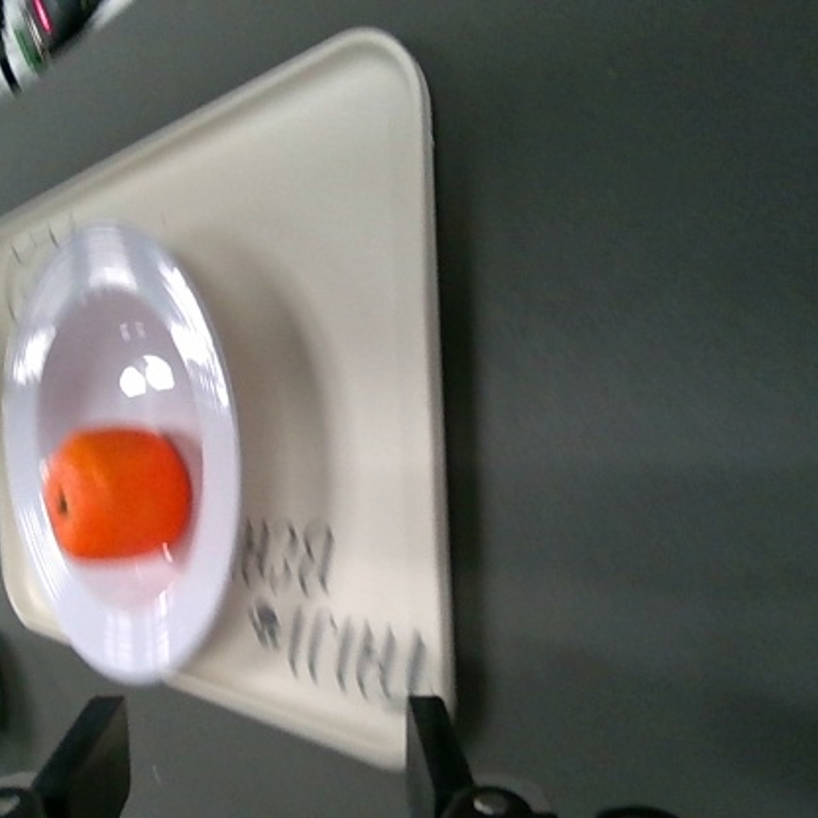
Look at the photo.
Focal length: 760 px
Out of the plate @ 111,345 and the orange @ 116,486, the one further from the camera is the plate.
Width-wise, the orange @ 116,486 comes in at 67 mm.
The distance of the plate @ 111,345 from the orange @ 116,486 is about 116 mm.
